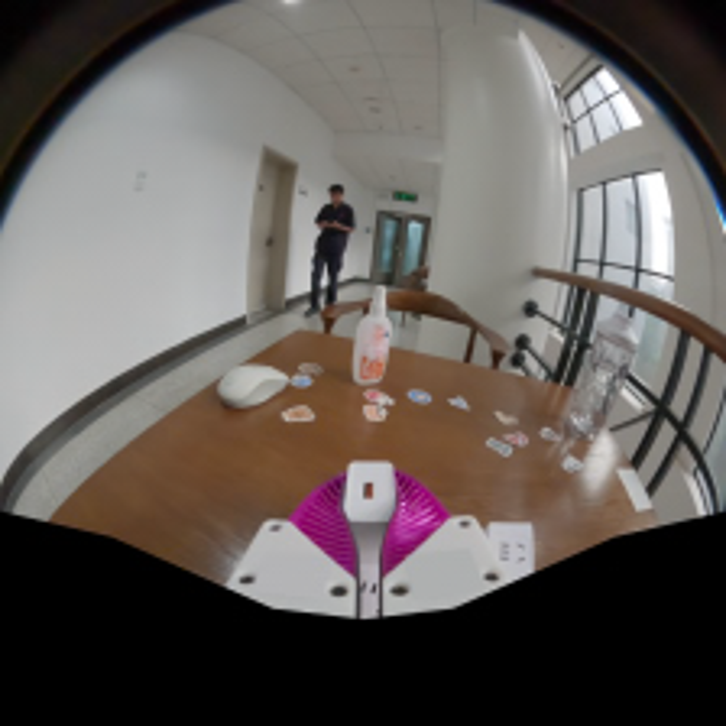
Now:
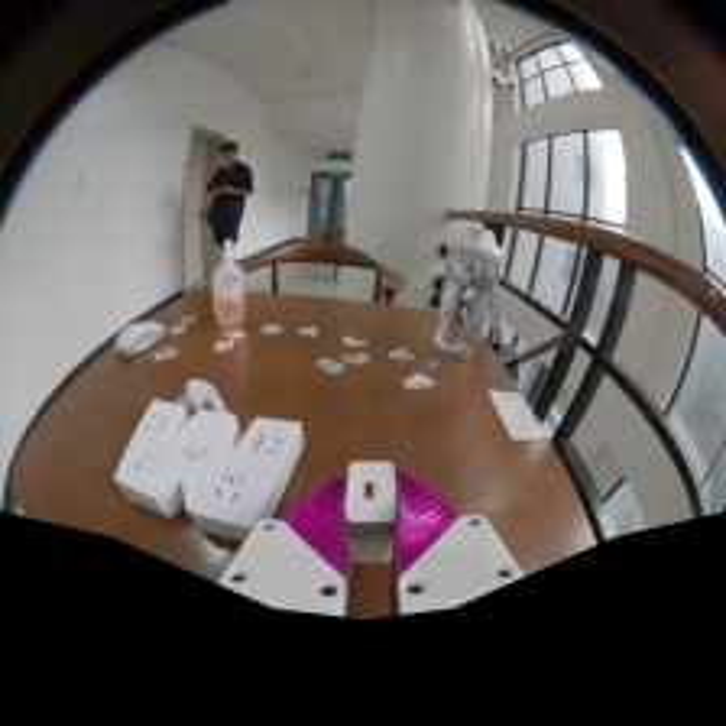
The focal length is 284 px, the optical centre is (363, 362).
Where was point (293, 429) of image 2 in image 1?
[527, 531]
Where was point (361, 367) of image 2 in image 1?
[525, 449]
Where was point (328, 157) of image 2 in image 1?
[394, 197]
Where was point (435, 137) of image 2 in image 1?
[522, 190]
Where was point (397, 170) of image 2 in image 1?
[486, 221]
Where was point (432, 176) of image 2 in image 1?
[520, 231]
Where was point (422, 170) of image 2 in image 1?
[511, 223]
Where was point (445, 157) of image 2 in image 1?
[531, 211]
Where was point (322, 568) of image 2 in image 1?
on the gripper
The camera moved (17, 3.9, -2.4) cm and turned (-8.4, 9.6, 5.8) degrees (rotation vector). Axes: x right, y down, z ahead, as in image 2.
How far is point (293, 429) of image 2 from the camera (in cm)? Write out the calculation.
In image 1: (527, 531)
Lens distortion: too large to triangulate
Estimated depth ≈ 22.8 cm
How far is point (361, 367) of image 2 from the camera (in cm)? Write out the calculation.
In image 1: (525, 449)
Lens distortion: too large to triangulate
Estimated depth ≈ 39.0 cm
